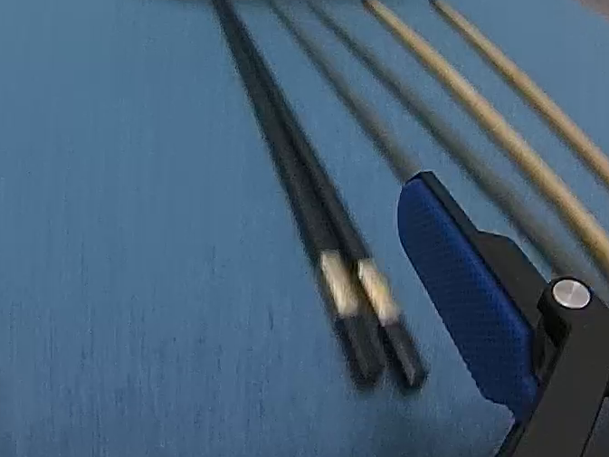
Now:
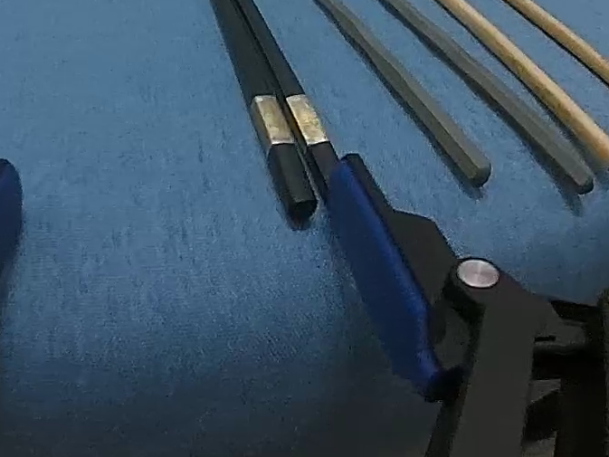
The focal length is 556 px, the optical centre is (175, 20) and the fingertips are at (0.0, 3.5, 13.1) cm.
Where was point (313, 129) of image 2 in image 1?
[385, 305]
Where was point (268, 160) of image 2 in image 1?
[336, 327]
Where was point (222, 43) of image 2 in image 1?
[274, 186]
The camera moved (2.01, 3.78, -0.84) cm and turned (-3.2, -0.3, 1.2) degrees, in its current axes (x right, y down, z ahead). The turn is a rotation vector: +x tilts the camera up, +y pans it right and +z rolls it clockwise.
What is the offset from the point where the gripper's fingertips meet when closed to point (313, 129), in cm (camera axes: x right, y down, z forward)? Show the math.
In image 1: (385, 305)
Lens distortion: too large to triangulate
Depth by eye ~ 14.4 cm
Right of the camera = (x - centre x) * depth / focal length = (313 - 175) * 14.4 / 556 = 3.6 cm
Down from the camera = (y - centre y) * depth / focal length = (129 - 20) * 14.4 / 556 = 2.8 cm
From the fingertips = (right, down, depth) - fingertips = (3.6, 2.8, 14.4) - (0.0, 3.5, 13.1) = (3.6, -0.7, 1.3) cm
Between the fingers? maybe
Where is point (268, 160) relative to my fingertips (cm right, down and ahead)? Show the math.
In image 1: (336, 327)
Lens distortion: too large to triangulate
Depth by eye ~ 14.1 cm
Right of the camera ~ 2.4 cm
Down from the camera ~ 3.7 cm
From the fingertips = (right, down, depth) - fingertips = (2.4, 3.7, 14.1) - (0.0, 3.5, 13.1) = (2.4, 0.2, 1.0) cm
Between the fingers? maybe
